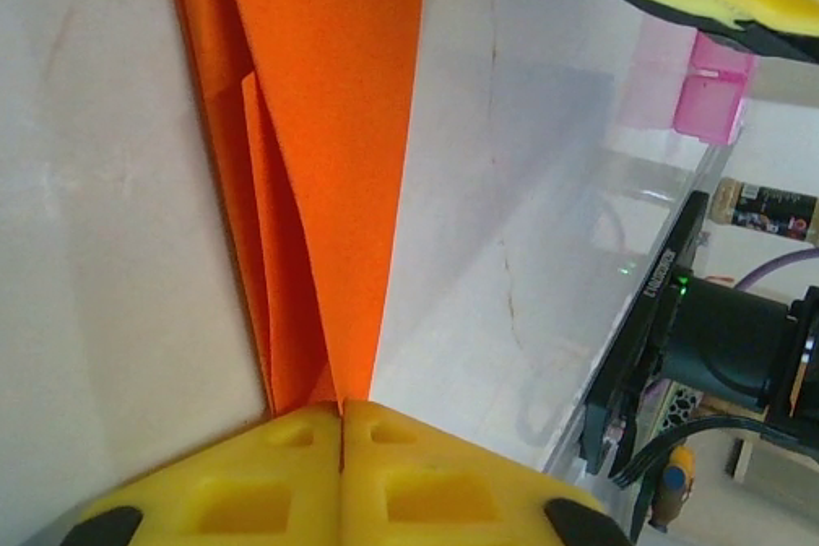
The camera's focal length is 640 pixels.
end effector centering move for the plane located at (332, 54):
0.2cm left / 5.5cm up
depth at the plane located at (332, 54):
7.3cm
